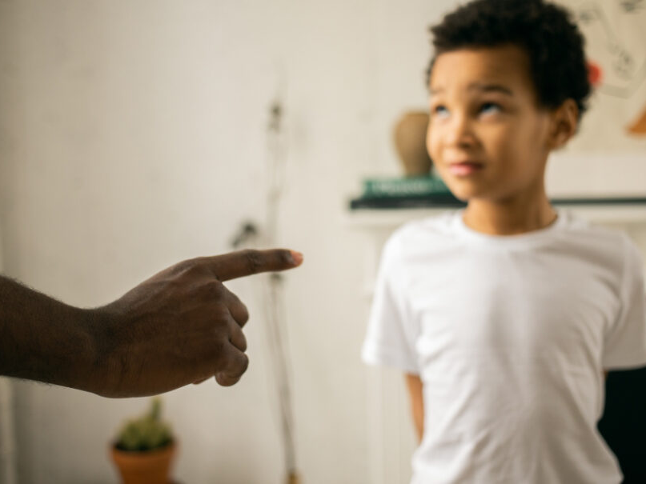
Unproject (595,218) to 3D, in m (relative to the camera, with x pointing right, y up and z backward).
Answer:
(0.64, 0.06, -1.25)

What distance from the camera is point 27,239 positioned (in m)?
1.73

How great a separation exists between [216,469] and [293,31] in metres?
1.41

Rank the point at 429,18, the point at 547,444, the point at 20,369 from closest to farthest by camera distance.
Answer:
the point at 20,369 → the point at 547,444 → the point at 429,18

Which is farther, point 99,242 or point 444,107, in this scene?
point 99,242

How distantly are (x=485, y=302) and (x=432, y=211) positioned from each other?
0.51 metres

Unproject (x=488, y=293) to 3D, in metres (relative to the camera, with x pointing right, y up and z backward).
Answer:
(0.26, -0.08, -0.81)

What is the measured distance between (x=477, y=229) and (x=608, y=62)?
2.64 ft

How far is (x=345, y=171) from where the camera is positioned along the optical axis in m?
1.61

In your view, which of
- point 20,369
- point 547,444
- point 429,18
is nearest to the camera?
point 20,369

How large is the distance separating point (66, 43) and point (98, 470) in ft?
4.60

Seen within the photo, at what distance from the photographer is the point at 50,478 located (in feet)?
5.72

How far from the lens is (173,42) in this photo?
1636 millimetres

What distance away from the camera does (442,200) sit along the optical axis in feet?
4.03

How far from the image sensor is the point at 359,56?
157cm

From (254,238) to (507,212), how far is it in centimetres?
96

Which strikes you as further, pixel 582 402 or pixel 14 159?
pixel 14 159

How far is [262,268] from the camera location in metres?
0.52

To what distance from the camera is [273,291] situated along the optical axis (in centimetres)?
163

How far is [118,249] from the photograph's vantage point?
1700 mm

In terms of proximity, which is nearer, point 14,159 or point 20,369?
point 20,369

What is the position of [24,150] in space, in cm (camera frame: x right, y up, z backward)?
(-98, 30, -171)

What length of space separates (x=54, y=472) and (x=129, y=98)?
49.7 inches
